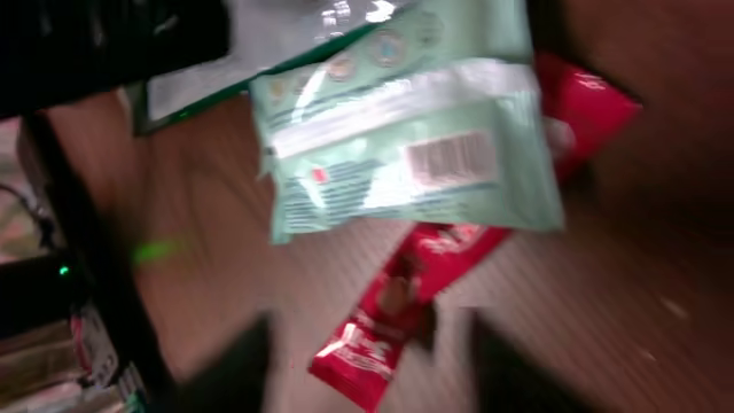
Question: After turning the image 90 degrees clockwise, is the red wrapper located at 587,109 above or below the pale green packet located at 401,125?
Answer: Below

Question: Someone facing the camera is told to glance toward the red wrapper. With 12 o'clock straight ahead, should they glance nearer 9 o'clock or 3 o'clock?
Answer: 9 o'clock

